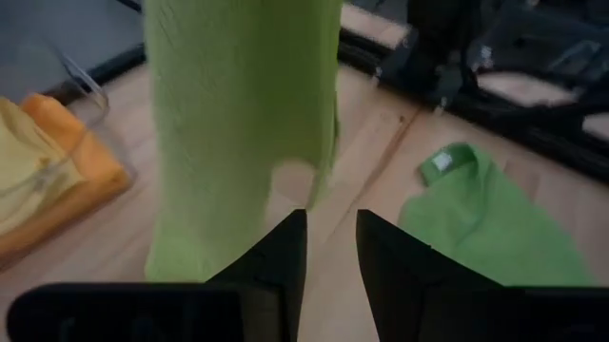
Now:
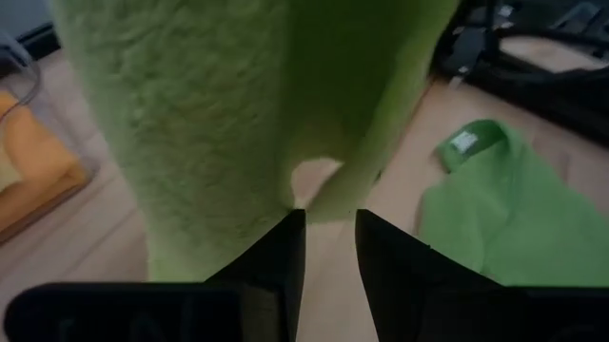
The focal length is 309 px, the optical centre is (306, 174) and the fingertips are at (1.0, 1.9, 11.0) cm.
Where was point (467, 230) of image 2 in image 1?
[439, 233]
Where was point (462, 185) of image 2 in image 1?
[438, 197]
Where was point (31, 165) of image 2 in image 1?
[90, 171]
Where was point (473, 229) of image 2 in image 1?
[444, 233]
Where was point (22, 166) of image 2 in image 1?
[83, 171]
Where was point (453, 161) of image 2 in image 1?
[432, 177]
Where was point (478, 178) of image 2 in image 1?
[452, 191]
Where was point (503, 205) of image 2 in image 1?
[473, 215]
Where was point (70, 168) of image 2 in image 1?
[117, 174]
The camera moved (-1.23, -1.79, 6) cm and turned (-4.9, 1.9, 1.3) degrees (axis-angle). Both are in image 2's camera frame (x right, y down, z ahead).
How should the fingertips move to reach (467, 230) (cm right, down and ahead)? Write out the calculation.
In image 1: (439, 233)
Lens distortion: small
Corrected for the turn = (439, 233) rotated by (4.9, -1.9, -1.3) degrees = (426, 203)
Shift in x = 426 − 467 = -41 px
Pixels from centre = 426 − 306 = 120 px
Depth = (focal length × move right − pixels from centre × move ahead) ÷ shift = (309 × (-1.23) − 120 × 6) ÷ (-41) = (-380.07 − 720) ÷ (-41) = -1100.07 ÷ (-41) = 26.8 cm
Right of the camera = (x − centre x) × depth ÷ focal length = (467 − 306) × 26.8 ÷ 309 = 14.0 cm
Down from the camera = (y − centre y) × depth ÷ focal length = (230 − 174) × 26.8 ÷ 309 = 4.9 cm
From the fingertips = (right, down, depth) − fingertips = (14.0, 4.9, 26.8) − (1.0, 1.9, 11.0) = (13.0, 3.0, 15.8) cm
Between the fingers? no
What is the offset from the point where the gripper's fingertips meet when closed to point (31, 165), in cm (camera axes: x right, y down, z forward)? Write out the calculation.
In image 1: (90, 171)
Lens distortion: small
Corrected for the turn = (90, 171) rotated by (4.9, -1.9, -1.3) degrees = (73, 149)
Shift in x = 73 − 31 = 42 px
Pixels from centre = 73 − 306 = -233 px
Depth = (focal length × move right − pixels from centre × move ahead) ÷ shift = (309 × (-1.23) − (-233) × 6) ÷ 42 = (-380.07 − (-1398)) ÷ 42 = 1017.93 ÷ 42 = 24.2 cm
Right of the camera ≈ -21.8 cm
Down from the camera ≈ -0.7 cm
From the fingertips = (right, down, depth) − fingertips = (-21.8, -0.7, 24.2) − (1.0, 1.9, 11.0) = (-22.8, -2.6, 13.2) cm
Between the fingers? no
